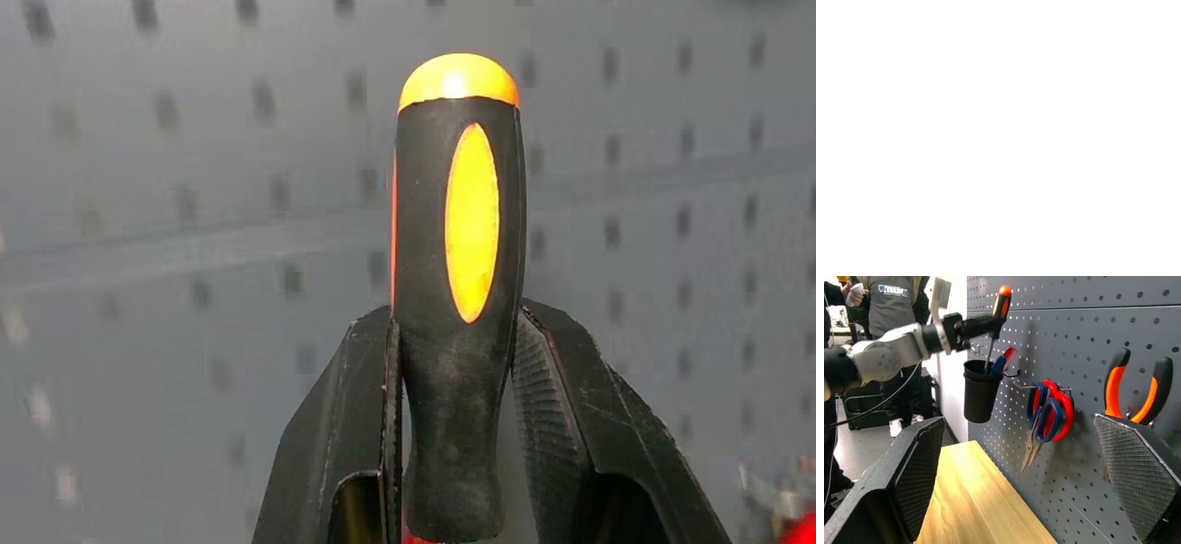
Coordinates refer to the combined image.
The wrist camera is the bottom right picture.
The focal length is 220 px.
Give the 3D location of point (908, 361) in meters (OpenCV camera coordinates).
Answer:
(-0.152, -0.079, 0.363)

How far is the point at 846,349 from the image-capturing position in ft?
1.05

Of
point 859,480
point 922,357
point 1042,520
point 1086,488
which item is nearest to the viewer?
point 859,480

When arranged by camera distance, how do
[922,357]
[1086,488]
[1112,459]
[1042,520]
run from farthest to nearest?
[1042,520] > [922,357] > [1086,488] > [1112,459]

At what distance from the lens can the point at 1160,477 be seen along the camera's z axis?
0.06 meters

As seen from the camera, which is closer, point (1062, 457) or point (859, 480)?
point (859, 480)

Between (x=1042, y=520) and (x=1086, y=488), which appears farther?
(x=1042, y=520)

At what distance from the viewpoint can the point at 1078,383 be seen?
30.0cm

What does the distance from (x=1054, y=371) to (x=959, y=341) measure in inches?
6.62

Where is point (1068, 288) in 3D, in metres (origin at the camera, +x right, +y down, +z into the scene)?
(0.091, -0.162, 0.296)

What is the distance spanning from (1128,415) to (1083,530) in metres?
0.21

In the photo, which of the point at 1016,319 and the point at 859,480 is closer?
the point at 859,480

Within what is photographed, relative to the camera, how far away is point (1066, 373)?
0.32 m

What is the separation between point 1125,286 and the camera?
0.23 meters

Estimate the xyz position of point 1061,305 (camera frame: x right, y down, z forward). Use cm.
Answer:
(8.7, -14.6, 31.1)

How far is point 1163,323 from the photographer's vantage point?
7.92 inches

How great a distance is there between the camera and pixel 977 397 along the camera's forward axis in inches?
17.40

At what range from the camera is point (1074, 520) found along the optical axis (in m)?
0.36

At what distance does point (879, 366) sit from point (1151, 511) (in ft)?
1.21

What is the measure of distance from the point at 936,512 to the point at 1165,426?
0.43 m

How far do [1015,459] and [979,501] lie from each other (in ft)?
0.40

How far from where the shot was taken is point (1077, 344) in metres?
0.29
